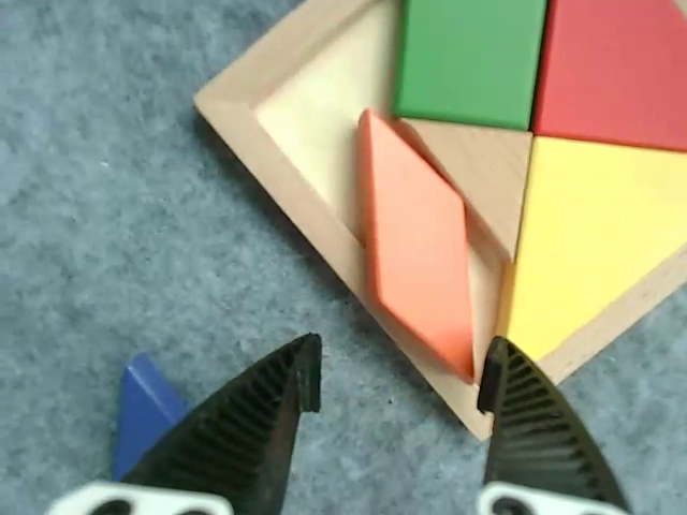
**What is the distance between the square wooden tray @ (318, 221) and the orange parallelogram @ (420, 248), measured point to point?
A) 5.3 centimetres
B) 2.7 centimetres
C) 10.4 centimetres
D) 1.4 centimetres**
B

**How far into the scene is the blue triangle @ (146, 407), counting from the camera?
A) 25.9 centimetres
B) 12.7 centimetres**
B

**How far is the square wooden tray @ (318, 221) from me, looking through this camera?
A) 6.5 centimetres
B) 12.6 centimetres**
B

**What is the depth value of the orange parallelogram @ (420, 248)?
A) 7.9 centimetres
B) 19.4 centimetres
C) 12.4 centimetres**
C

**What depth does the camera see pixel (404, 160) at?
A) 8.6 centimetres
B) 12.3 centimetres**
B

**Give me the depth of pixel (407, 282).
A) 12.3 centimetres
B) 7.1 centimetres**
A

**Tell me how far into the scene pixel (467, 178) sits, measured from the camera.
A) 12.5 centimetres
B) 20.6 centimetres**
A

